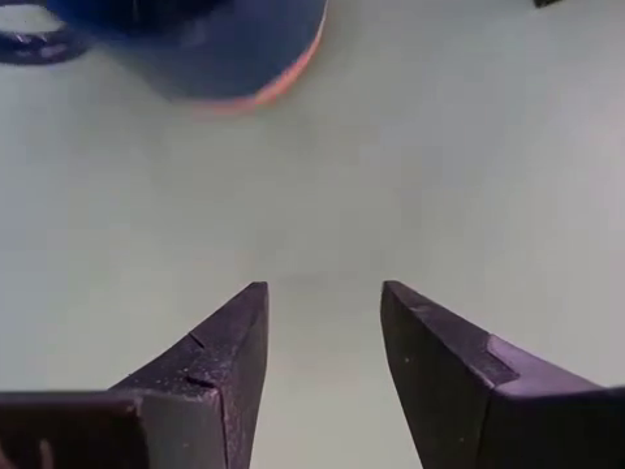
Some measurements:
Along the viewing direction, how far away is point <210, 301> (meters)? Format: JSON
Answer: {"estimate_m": 0.220}
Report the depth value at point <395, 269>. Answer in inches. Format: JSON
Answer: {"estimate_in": 8.3}
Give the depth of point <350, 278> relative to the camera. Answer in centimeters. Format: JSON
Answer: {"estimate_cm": 21.3}
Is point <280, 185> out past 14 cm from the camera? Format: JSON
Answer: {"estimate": true}
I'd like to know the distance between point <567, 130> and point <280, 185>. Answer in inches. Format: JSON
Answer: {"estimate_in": 5.4}
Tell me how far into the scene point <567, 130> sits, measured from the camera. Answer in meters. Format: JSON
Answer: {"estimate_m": 0.201}
